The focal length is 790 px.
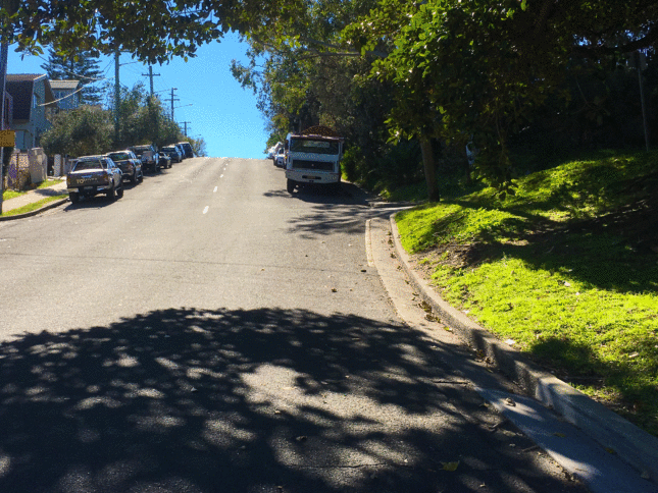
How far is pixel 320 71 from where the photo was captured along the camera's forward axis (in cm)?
3473

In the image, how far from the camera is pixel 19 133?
171 feet

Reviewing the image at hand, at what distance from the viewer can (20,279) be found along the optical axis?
1286 centimetres

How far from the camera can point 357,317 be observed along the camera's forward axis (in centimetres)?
992

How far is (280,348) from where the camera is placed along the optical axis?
796 centimetres

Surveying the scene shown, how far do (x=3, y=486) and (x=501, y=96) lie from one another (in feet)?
29.8

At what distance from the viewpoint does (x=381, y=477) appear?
473 centimetres

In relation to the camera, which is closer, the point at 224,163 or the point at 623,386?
the point at 623,386

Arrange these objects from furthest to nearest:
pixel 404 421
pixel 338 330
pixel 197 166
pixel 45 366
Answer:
1. pixel 197 166
2. pixel 338 330
3. pixel 45 366
4. pixel 404 421

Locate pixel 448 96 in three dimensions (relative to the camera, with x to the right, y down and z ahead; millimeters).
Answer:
(1616, -2056, 10890)

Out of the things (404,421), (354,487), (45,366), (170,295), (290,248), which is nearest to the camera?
(354,487)

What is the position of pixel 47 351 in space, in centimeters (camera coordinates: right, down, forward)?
(-274, 103, 757)

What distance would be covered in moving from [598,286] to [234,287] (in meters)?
5.25

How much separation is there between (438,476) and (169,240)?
14335mm

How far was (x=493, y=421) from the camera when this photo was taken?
5947 mm

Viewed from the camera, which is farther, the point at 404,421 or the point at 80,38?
the point at 80,38

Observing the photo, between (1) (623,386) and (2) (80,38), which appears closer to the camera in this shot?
(1) (623,386)

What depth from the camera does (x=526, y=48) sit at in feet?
36.2

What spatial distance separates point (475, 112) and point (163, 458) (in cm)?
752

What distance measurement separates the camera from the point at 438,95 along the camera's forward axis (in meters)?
10.9

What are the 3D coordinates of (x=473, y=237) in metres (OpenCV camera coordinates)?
(2.40, -0.16, 13.51)

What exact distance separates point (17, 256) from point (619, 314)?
1250 cm

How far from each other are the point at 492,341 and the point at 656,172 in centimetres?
733
